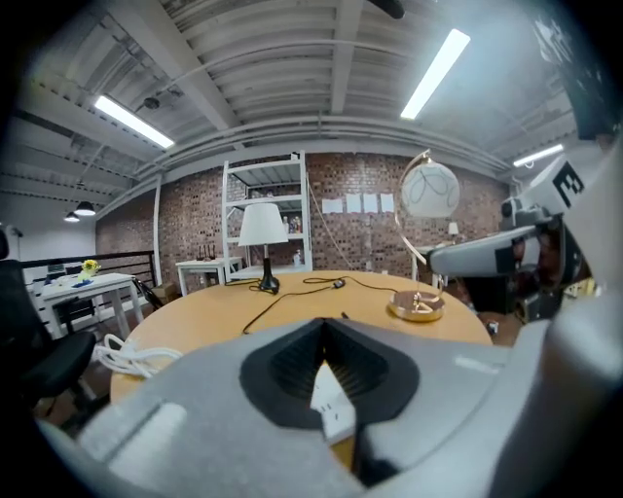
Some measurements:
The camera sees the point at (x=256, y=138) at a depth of 1.694 m.
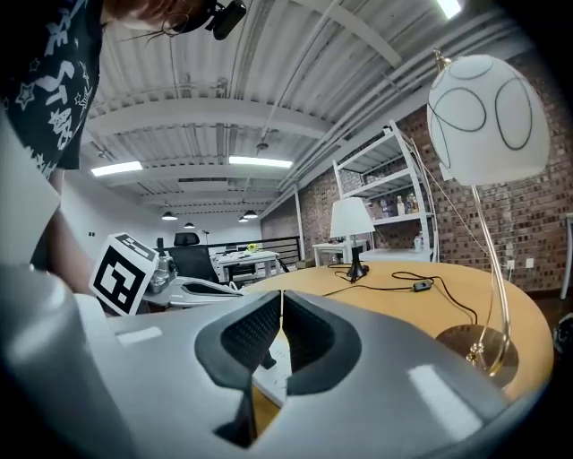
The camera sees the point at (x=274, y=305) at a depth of 0.096 m.
